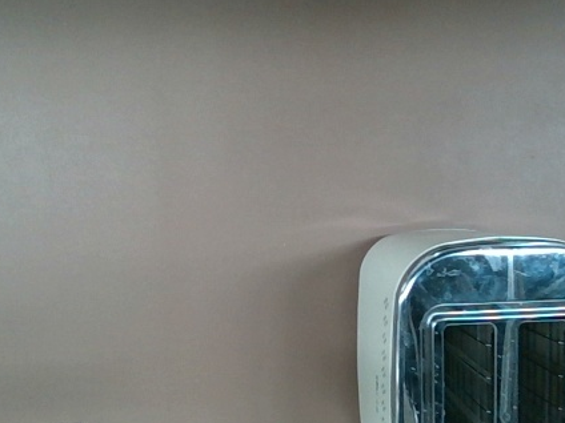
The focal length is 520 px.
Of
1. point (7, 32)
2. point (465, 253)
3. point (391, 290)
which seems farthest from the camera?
point (7, 32)

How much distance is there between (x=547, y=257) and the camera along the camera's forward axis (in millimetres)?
353

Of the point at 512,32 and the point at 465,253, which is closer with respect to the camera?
the point at 465,253

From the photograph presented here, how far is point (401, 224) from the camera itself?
530mm

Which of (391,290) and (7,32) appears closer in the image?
(391,290)

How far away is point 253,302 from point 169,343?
9.8 centimetres

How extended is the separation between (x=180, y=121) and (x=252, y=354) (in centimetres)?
24.9

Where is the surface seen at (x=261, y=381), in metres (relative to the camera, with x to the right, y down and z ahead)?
(-0.022, 0.178, 0.527)

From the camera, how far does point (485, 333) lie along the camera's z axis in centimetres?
36.4

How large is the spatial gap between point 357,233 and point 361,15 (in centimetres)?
21.7

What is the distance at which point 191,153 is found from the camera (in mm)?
524

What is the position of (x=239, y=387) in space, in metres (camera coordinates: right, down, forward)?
(-0.046, 0.185, 0.526)

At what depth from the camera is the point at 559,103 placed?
0.532 metres

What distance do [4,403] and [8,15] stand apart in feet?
1.309

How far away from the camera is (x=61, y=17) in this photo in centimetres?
52.1

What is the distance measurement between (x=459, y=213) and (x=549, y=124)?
0.128 metres

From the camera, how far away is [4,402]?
523 millimetres

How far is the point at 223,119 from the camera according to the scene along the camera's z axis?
0.524m

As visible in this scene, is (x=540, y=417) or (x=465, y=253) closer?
(x=465, y=253)

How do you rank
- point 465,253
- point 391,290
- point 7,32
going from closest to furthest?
point 465,253 < point 391,290 < point 7,32

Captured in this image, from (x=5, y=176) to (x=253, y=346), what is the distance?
307 mm

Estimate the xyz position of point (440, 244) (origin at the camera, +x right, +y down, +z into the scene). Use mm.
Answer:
(113, 24, 372)

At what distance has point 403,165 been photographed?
1.735 feet
